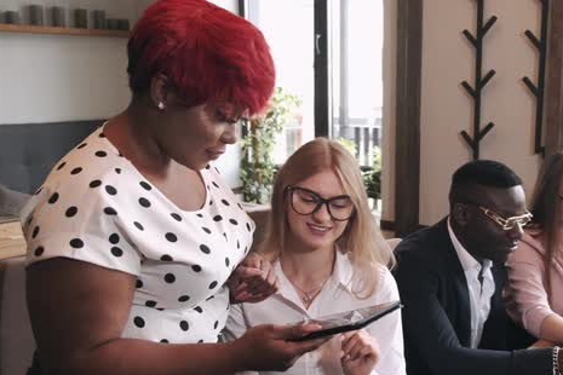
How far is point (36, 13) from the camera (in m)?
4.324
